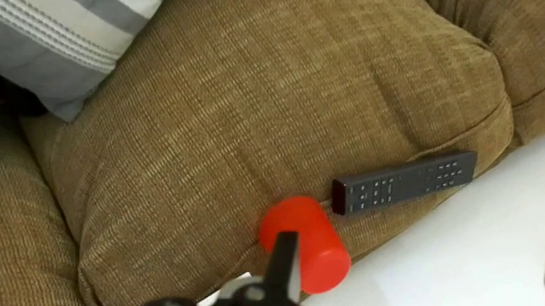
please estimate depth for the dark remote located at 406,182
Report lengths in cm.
52
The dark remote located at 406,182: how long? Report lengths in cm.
19
